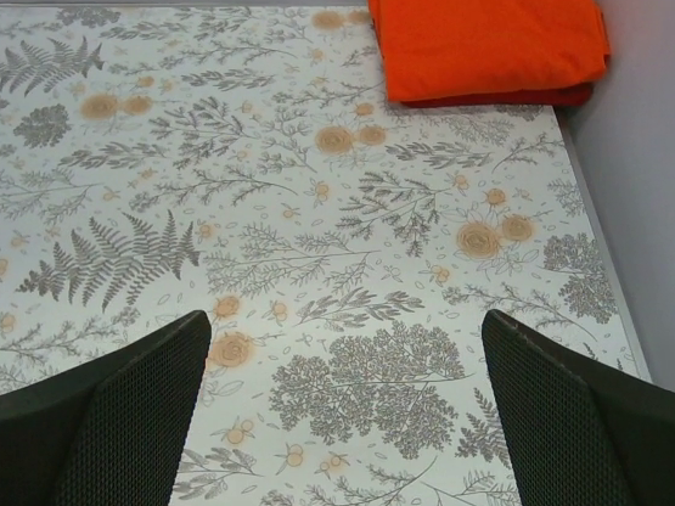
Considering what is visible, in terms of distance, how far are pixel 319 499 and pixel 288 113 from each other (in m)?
0.377

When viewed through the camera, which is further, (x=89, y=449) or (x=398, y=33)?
(x=398, y=33)

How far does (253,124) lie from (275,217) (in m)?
0.123

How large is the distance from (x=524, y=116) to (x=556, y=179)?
8.9 cm

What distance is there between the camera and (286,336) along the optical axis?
1.294 ft

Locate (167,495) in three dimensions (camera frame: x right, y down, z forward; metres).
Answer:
(-0.041, 0.059, 0.115)

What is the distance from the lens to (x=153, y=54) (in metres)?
0.572

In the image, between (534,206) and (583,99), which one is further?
(583,99)

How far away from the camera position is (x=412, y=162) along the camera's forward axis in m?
0.487

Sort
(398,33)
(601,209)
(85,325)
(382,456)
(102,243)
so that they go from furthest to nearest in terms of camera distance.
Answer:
(398,33)
(601,209)
(102,243)
(85,325)
(382,456)

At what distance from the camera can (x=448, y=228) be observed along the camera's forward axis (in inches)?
17.57

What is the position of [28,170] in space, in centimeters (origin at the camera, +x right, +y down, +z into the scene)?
(-31.0, -8.2, 48.3)

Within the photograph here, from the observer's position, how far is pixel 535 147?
49.5cm

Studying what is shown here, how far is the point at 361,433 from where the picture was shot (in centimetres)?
35.6

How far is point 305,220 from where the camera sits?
451 mm

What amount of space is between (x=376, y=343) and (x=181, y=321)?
27.6 centimetres

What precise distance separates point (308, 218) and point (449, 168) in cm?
15.3

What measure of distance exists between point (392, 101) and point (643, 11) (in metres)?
0.245

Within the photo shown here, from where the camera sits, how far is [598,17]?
0.478m

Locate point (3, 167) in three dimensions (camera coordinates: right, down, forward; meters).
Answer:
(-0.337, -0.086, 0.486)

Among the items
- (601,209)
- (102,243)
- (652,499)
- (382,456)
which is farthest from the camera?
(601,209)

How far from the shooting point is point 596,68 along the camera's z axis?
1.529ft

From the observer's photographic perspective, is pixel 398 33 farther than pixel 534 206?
Yes
